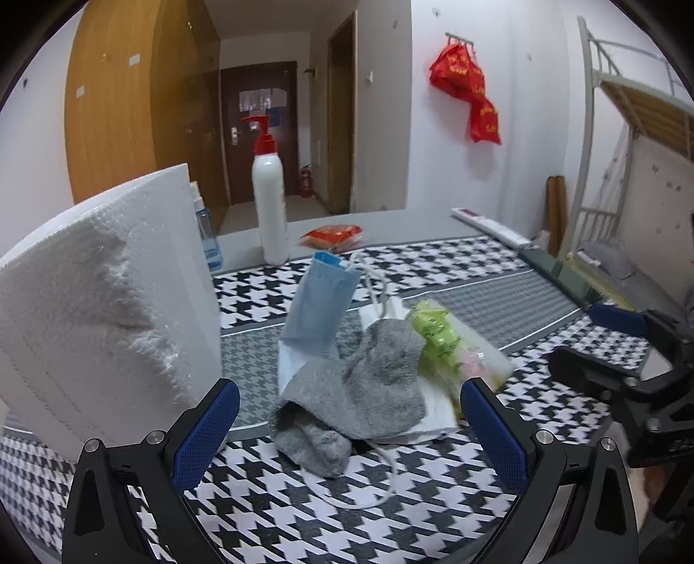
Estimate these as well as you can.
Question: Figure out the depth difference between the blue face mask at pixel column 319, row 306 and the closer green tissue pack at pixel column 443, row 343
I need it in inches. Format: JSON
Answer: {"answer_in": 1.2}

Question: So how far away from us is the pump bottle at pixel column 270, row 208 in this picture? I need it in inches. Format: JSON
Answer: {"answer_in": 11.9}

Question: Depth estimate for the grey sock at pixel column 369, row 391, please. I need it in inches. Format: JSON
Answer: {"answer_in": 6.5}

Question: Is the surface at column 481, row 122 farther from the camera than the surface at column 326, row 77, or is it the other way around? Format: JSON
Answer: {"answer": "surface at column 326, row 77"}

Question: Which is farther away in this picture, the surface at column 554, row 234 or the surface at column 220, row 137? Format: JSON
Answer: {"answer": "surface at column 220, row 137"}

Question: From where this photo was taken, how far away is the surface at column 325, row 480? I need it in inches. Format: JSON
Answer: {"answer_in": 5.4}

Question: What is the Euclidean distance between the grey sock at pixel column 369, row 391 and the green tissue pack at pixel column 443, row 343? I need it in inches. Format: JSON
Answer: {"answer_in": 2.2}

